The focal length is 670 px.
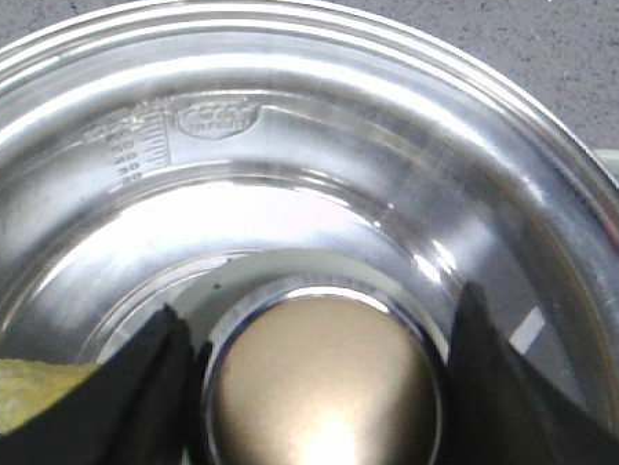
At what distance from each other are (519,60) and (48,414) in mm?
350

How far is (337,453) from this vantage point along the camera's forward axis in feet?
0.34

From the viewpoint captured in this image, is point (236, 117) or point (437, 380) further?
point (236, 117)

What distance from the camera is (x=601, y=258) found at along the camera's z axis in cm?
19.8

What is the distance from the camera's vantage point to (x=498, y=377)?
0.10 m

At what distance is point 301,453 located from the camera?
103 mm

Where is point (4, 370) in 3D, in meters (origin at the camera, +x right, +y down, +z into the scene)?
(-0.094, 0.042, 0.215)

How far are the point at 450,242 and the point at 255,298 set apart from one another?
136 mm

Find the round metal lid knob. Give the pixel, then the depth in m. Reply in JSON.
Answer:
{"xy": [321, 416], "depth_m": 0.104}

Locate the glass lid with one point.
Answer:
(306,178)

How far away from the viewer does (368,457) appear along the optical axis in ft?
0.34

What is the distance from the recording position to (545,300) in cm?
21.2

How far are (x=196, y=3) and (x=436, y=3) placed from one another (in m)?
0.22

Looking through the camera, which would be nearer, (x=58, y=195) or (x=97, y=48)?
(x=97, y=48)

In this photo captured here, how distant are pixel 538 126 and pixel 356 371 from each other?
12.6 centimetres

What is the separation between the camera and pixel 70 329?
9.25 inches

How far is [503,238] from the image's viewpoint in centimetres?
21.7

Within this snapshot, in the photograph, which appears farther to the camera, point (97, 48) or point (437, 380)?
point (97, 48)

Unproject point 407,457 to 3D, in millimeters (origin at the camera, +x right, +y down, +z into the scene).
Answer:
(15, 34, 104)
